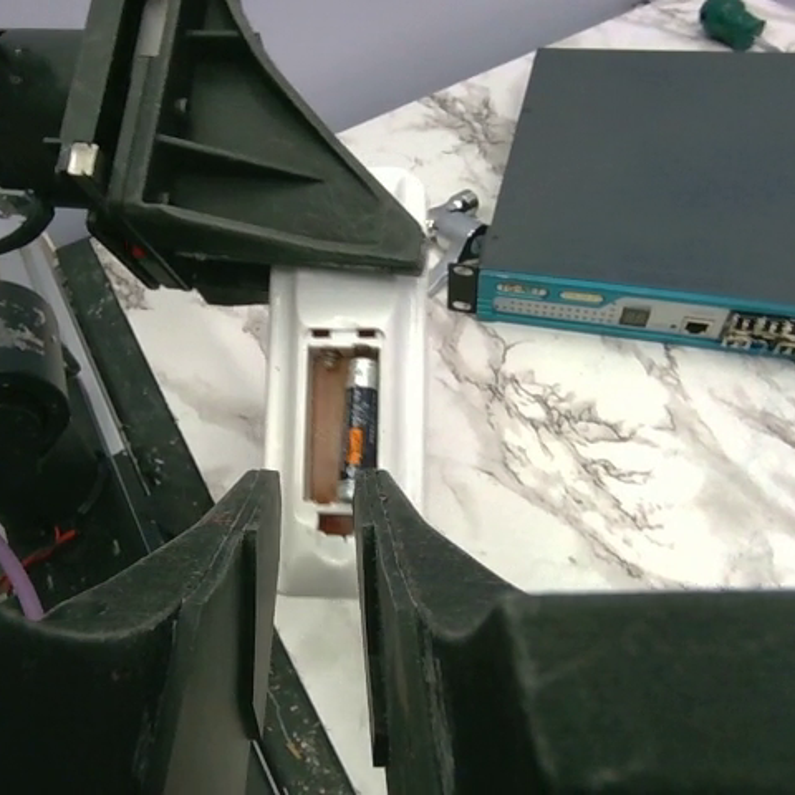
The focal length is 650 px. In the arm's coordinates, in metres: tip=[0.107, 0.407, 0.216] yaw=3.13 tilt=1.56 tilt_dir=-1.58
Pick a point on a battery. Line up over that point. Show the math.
Battery: at (363, 376)
Where the gripper would land: (341, 568)
Gap right in the picture ≈ 0.010 m
Gap up in the picture ≈ 0.046 m
Picture right, in the arm's axes = (cos(yaw), sin(yaw)) = (cos(3.13), sin(3.13)) = (-1.000, 0.012)
Picture up, in the arm's axes = (-sin(yaw), cos(yaw)) = (-0.012, -1.000)
Move = gap right * picture right + gap up * picture up = 0.010 * (-1.000, 0.012) + 0.046 * (-0.012, -1.000) = (-0.011, -0.046) m
Target = tip + move = (0.107, 0.407) + (-0.011, -0.046) = (0.096, 0.361) m
Length of the move = sqrt((-0.011)^2 + (-0.046)^2) = 0.047 m
Lined up before the move (within 0.02 m)? 0.047 >= 0.02, so no
